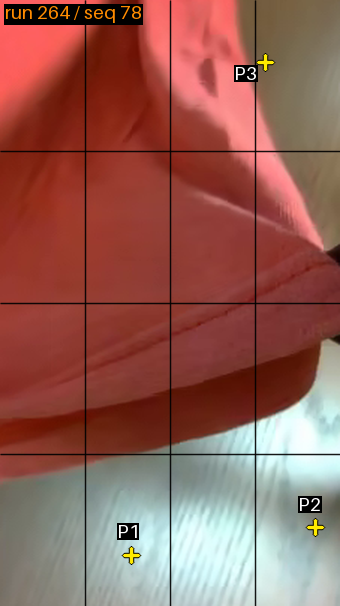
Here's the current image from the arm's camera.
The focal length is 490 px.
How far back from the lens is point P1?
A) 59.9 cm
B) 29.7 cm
B
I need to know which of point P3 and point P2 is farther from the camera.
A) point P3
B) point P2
A
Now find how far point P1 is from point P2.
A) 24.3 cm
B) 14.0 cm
B
